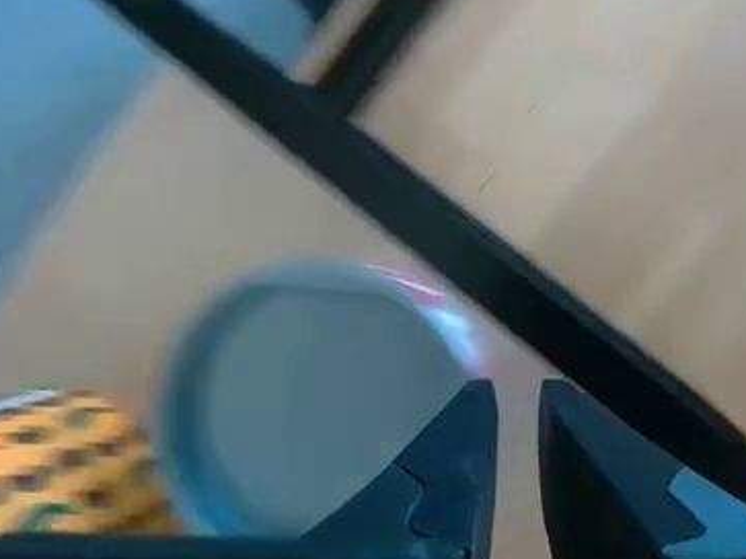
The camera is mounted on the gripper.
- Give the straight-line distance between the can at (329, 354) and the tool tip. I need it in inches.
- Right now, the can at (329, 354) is 1.9 inches from the gripper tips.
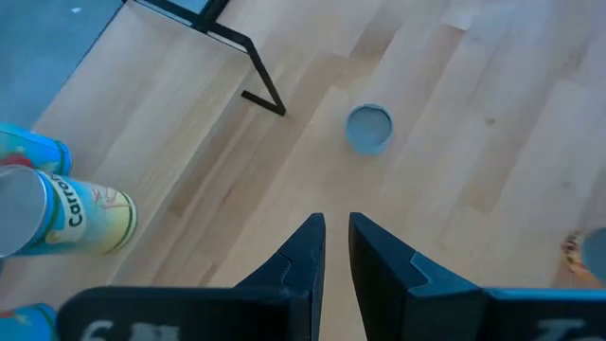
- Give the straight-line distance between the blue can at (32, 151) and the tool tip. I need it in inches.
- Right now, the blue can at (32, 151) is 13.3 inches from the gripper tips.
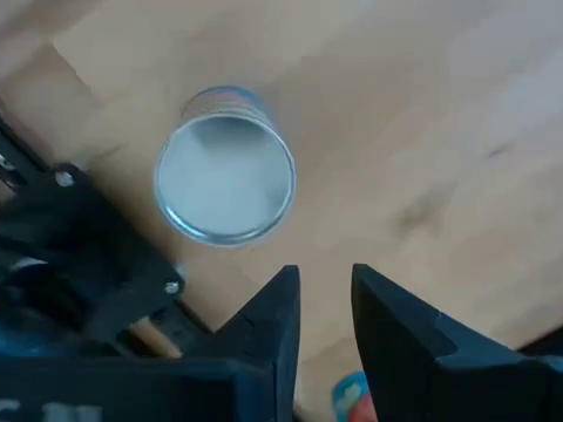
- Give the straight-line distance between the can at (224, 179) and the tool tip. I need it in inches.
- Right now, the can at (224, 179) is 3.6 inches from the gripper tips.
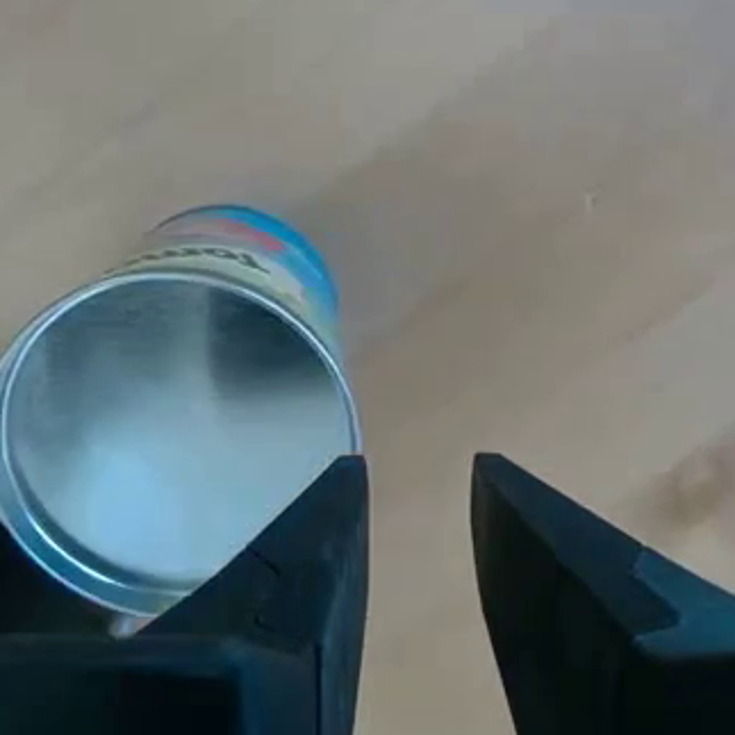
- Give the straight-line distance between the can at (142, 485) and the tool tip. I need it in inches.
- Right now, the can at (142, 485) is 2.4 inches from the gripper tips.
